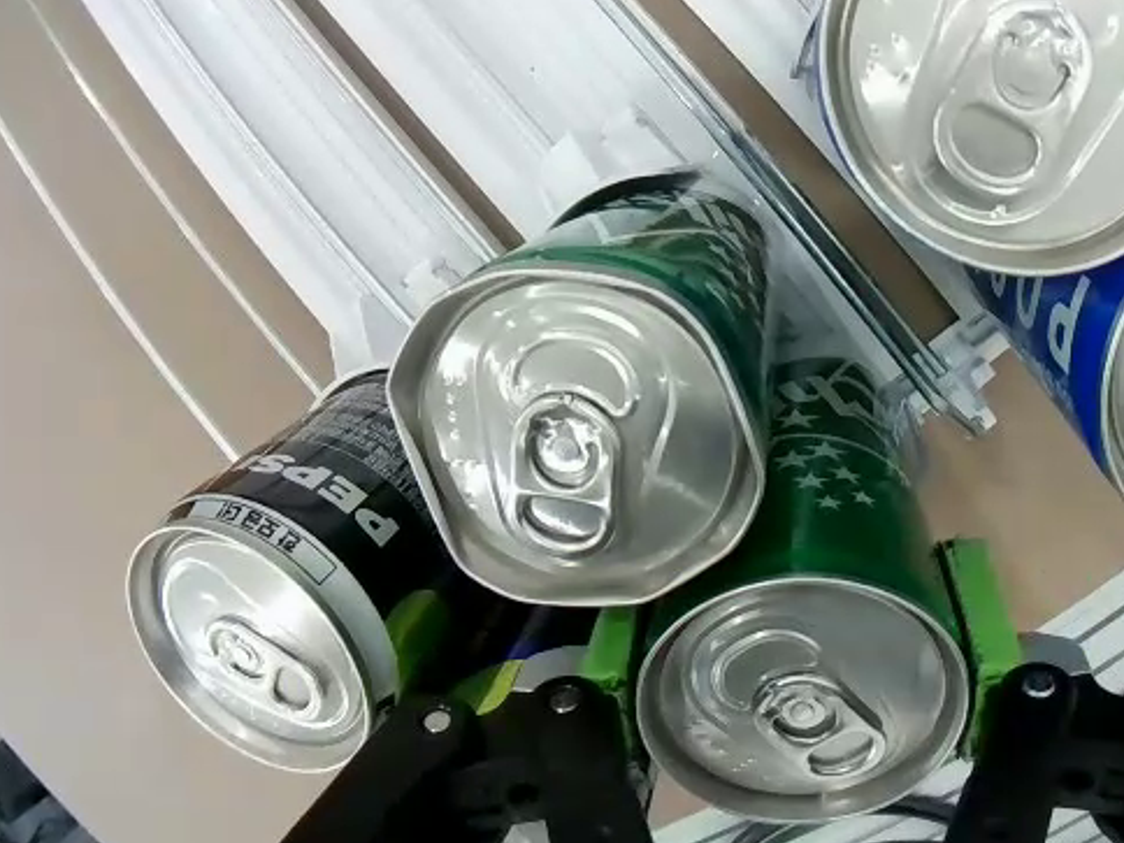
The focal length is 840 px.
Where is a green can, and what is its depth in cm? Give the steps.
Location: (584, 393)
Endpoints: (515, 252), (718, 557)
Size in the image = √((718 − 515)² + (557 − 252)²) = 366 px
True size ≈ 4.9 cm
Distance from the camera = focal length × true size / size in the image = 840 × 4.9 / 366 = 11.2 cm
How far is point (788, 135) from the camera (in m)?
0.228
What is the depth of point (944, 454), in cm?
25.5
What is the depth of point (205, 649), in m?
0.130
